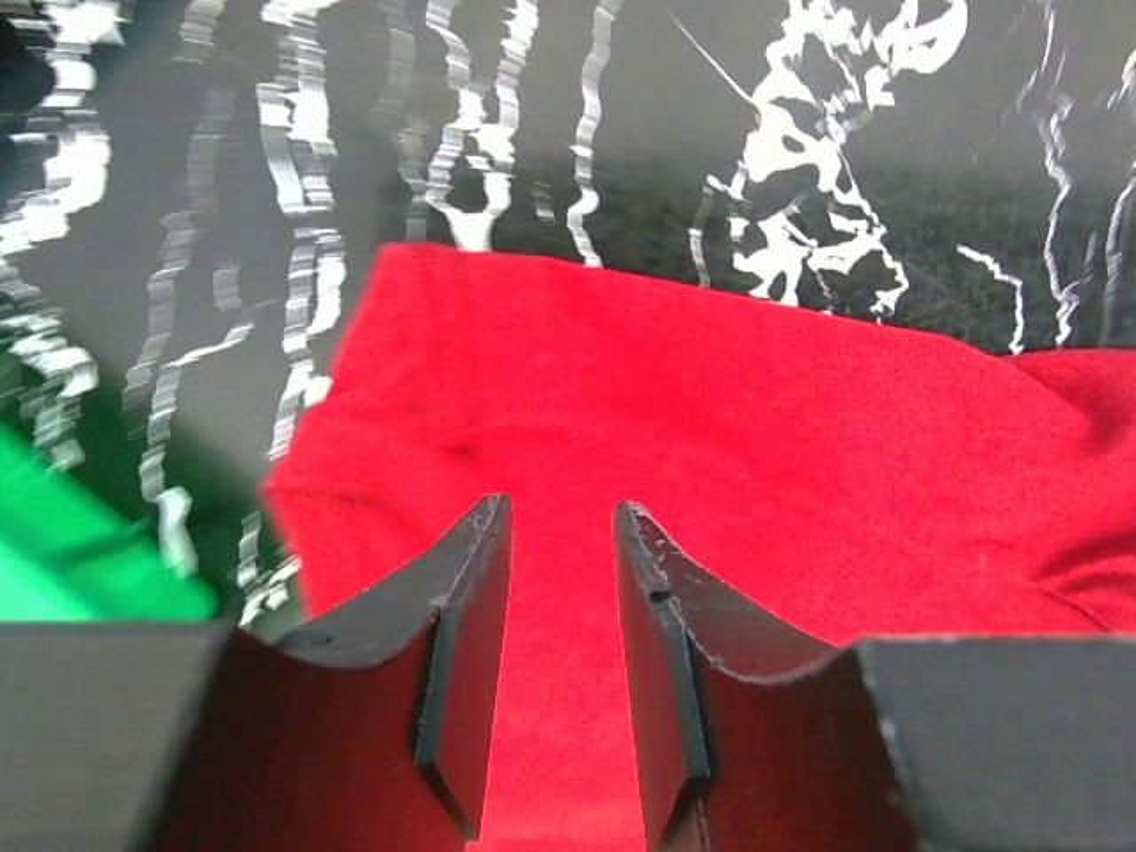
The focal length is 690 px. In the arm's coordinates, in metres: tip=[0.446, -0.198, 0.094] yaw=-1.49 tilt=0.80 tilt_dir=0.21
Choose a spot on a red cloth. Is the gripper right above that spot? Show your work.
Red cloth: pixel (881, 480)
Going straight down, the gripper lands at: (594, 474)
Offset right in the picture ≈ 0.089 m
Offset up in the picture ≈ 0.001 m
Picture right, in the arm's axes = (cos(yaw), sin(yaw)) = (cos(-1.49), sin(-1.49)) = (0.081, -0.997)
Picture up, in the arm's axes = (-sin(yaw), cos(yaw)) = (0.997, 0.081)
Move = offset right × picture right + offset up × picture up = 0.089 × (0.081, -0.997) + 0.001 × (0.997, 0.081) = (0.008, -0.089) m
Goal = tip + move = (0.446, -0.198) + (0.008, -0.089) = (0.454, -0.287) m
Length of the move = √(0.008² + (-0.089)²) = 0.089 m
Lined up (within 0.02 m)? 0.089 ≥ 0.02, so no
